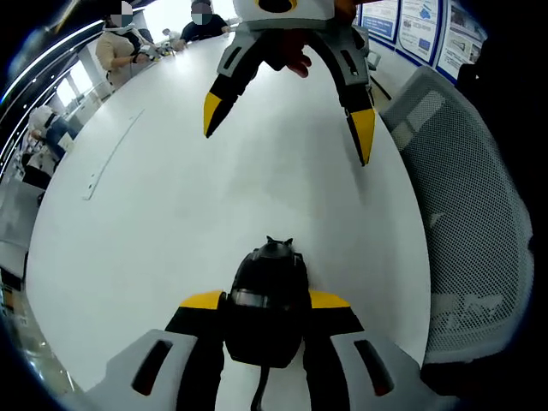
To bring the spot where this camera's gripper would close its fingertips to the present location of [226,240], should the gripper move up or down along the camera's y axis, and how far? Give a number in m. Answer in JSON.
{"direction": "up", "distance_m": 0.030}

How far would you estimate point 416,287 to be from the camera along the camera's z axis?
0.154 m

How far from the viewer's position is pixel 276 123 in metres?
0.263

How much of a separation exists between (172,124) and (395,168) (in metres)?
0.398

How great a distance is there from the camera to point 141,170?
0.242m

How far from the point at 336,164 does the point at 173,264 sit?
236 millimetres

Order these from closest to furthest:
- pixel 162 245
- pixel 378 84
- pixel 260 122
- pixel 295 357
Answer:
pixel 295 357, pixel 162 245, pixel 260 122, pixel 378 84

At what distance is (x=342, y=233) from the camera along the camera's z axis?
18.6 cm

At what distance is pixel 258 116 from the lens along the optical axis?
0.898 ft

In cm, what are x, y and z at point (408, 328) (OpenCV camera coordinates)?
(15.3, 13.1, 13.4)

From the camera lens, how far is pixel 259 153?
0.784 feet

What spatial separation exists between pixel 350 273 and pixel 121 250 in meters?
0.297

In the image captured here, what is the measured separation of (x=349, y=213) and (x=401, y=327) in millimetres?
150

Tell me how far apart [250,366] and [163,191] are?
0.243 meters

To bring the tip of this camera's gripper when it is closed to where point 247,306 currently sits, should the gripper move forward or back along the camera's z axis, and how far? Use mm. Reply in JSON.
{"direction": "back", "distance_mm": 32}

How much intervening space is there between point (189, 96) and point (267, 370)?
1.612 ft

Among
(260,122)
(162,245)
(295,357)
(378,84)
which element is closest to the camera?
(295,357)

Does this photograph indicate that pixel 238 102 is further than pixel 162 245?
Yes

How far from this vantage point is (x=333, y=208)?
199mm

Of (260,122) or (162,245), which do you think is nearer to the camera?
(162,245)

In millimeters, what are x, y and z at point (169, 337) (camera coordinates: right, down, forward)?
(-44, 52, 54)

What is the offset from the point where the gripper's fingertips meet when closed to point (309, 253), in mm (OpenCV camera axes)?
(32, -18, 64)

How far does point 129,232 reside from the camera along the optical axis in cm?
19.8

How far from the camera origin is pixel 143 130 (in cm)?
29.3

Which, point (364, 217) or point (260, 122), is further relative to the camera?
point (260, 122)

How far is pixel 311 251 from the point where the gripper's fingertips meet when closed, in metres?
0.076

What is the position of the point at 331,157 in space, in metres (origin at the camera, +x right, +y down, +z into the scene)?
(0.077, -0.077, 0.229)
